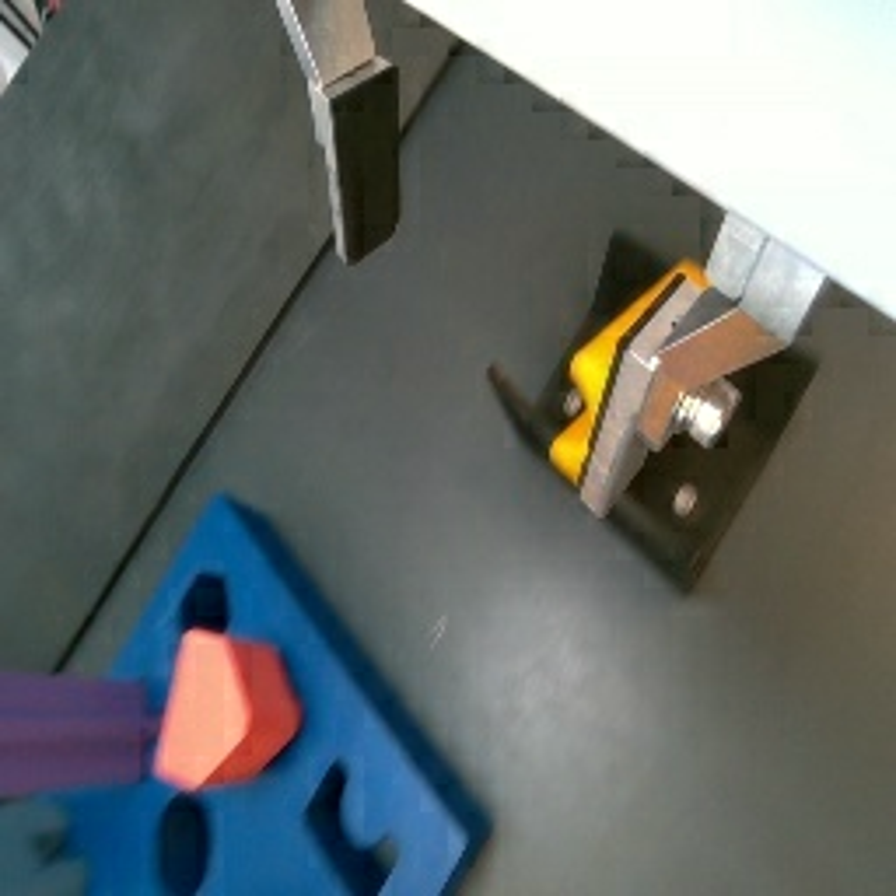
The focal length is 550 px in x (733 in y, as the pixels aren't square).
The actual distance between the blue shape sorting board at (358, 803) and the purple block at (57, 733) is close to 155 mm.
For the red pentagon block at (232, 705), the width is 61 mm.
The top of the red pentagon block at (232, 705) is 100 mm above the table.
